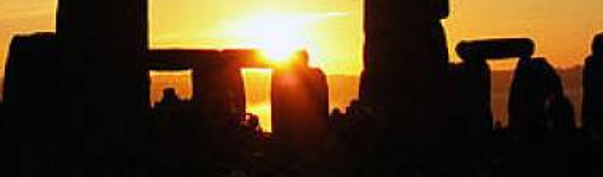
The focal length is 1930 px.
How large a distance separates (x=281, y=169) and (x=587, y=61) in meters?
17.6

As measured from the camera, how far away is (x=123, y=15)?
91.7ft

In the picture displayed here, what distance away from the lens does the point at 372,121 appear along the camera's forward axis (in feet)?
93.2

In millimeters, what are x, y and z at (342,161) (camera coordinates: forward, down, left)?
(22507, 855, -474)

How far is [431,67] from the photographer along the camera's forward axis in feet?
116

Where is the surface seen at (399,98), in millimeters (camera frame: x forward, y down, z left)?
(34950, 173, -1773)

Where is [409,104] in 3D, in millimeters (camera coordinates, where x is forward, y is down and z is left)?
(34924, 288, -1944)

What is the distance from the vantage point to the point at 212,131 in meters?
24.5

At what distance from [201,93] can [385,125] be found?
10.1 m

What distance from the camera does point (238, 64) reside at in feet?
129

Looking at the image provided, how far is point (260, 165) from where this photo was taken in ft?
71.1

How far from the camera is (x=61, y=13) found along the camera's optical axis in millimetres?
28033

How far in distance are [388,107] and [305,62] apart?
378cm

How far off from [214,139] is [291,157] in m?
1.68

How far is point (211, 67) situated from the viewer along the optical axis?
38870mm

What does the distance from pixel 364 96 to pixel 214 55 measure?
14.5 ft

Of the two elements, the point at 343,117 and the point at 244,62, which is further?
the point at 244,62

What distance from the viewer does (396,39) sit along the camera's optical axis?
3505 centimetres

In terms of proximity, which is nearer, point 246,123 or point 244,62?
point 246,123

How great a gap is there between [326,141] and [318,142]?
21 centimetres
